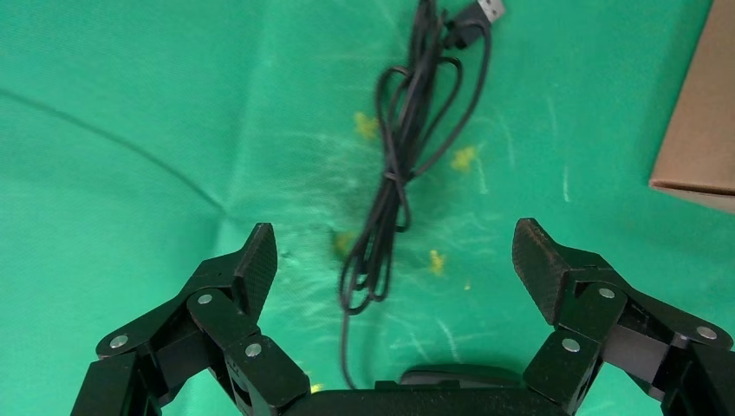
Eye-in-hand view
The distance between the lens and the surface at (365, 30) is 172mm.
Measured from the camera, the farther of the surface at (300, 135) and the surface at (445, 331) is the surface at (445, 331).
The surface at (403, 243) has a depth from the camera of 200mm.
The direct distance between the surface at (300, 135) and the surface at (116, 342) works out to 111mm.
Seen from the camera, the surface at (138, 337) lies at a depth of 88mm.
